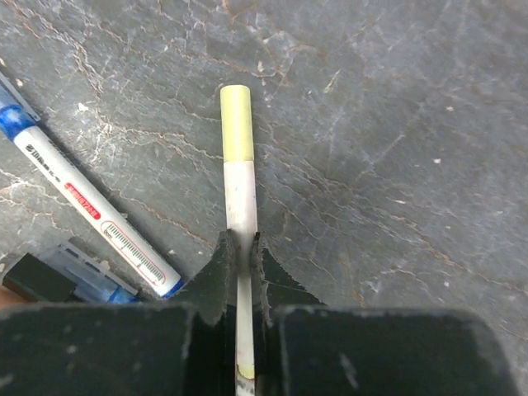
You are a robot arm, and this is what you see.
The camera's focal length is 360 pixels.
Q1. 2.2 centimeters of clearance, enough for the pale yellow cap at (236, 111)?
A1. Yes.

